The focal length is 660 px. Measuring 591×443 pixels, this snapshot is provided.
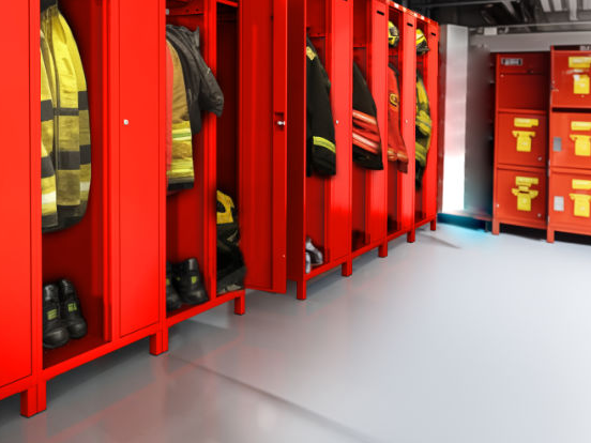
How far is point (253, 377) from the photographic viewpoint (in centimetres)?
337

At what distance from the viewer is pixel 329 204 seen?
5065mm

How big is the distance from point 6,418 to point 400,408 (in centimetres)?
176

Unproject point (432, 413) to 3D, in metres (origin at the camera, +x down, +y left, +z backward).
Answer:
(0.85, -0.59, -3.14)

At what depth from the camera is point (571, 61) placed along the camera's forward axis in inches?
278

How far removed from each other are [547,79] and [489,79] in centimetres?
74

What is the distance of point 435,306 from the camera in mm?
4850

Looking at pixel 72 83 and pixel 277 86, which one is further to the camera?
pixel 277 86

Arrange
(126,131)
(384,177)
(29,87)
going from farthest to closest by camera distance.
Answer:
1. (384,177)
2. (126,131)
3. (29,87)

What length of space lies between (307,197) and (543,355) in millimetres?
2029

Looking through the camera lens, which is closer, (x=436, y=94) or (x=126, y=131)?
(x=126, y=131)

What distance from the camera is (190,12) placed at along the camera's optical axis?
3.84 metres

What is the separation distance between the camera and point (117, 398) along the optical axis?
3.02 metres

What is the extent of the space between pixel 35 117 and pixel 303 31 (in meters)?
2.22

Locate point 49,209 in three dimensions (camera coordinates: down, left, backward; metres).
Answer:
(-0.05, 1.12, -2.86)

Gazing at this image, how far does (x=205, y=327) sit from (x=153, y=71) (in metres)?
1.64

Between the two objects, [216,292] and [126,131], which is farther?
[216,292]

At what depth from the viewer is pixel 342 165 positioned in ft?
16.8

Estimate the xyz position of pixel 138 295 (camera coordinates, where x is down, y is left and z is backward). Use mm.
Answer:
(387, 828, -3390)

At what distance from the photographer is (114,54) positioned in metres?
3.05

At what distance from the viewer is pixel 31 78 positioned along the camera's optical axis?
2.60 m

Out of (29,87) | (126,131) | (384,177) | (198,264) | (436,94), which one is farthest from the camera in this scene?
(436,94)

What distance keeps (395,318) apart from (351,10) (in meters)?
2.42
